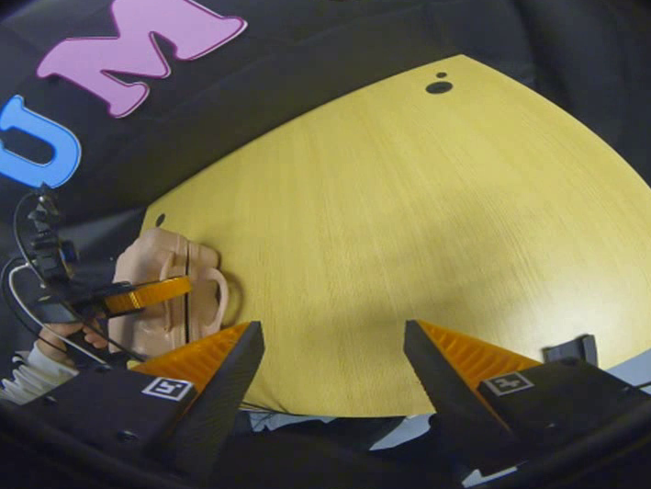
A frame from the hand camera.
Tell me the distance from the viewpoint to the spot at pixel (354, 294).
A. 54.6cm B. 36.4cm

B

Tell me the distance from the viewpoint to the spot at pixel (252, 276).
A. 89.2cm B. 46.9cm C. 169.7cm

B

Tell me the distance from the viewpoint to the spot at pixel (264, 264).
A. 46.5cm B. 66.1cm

A

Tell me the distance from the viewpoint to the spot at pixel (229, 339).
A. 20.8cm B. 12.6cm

B

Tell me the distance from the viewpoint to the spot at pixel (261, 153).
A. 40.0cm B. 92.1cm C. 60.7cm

C

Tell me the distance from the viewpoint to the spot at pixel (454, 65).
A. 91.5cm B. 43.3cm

B

